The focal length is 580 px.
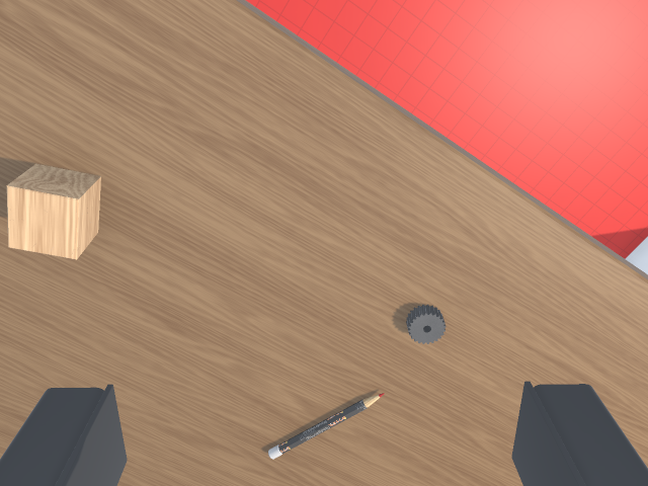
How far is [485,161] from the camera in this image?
4.265 ft

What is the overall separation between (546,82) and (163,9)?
1.08 metres

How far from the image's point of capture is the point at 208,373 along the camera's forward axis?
0.45m

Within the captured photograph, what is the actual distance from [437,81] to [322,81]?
93.6 centimetres

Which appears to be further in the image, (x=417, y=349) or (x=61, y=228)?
(x=417, y=349)

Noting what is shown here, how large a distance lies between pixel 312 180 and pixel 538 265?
0.17m

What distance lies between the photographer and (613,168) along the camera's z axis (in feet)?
4.30

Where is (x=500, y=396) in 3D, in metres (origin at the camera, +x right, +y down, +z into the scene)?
(0.140, 0.122, 0.459)

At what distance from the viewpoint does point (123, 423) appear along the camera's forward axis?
46.7 centimetres

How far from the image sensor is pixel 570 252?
1.322 feet

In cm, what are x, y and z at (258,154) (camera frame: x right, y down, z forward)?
(-4.2, -5.6, 36.8)

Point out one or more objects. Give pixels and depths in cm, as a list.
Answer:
- gear (425, 324): 41.4 cm
- cube (53, 211): 34.0 cm
- pencil (322, 426): 46.2 cm

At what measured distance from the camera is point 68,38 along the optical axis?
1.102 feet

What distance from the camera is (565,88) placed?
1231 mm

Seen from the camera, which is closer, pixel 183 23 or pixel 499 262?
pixel 183 23

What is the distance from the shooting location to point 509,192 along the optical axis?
1.255 feet

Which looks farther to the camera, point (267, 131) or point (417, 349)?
point (417, 349)

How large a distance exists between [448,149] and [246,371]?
22.4 cm
